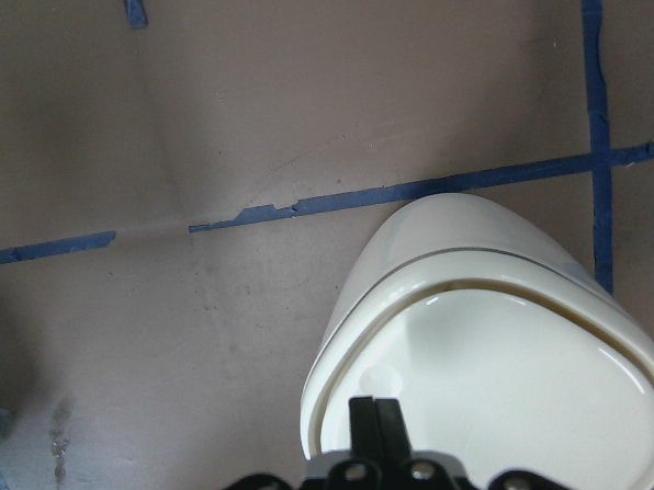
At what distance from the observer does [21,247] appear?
0.357 m

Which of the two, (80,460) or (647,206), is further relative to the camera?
(80,460)

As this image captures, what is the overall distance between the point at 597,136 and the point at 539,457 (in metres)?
0.176

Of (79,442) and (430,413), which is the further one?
(79,442)

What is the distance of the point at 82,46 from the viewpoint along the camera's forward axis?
30.3 centimetres

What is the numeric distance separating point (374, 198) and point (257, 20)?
0.119m

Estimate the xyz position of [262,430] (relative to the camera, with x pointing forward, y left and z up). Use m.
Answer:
(0.375, 0.047, -0.136)

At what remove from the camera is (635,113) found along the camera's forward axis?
266 millimetres

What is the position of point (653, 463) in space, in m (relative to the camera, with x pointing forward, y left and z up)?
(0.180, -0.117, -0.078)

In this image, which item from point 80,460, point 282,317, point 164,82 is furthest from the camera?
point 80,460

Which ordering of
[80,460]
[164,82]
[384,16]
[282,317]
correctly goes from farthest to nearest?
1. [80,460]
2. [282,317]
3. [164,82]
4. [384,16]

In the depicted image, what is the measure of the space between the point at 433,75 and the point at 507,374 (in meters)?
0.170

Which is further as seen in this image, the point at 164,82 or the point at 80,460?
the point at 80,460

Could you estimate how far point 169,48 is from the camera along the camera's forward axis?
0.968ft

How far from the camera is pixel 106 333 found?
0.369 m

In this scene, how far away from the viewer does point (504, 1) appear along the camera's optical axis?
0.259 m

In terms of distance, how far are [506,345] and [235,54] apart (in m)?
0.216

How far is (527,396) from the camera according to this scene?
17.9cm

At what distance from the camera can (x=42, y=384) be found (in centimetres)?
39.6

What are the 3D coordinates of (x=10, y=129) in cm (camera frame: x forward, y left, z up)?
(32.9, 20.3, 7.4)

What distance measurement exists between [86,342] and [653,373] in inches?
13.90

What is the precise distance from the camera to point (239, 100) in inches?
11.73

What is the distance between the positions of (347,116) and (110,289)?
0.667 feet
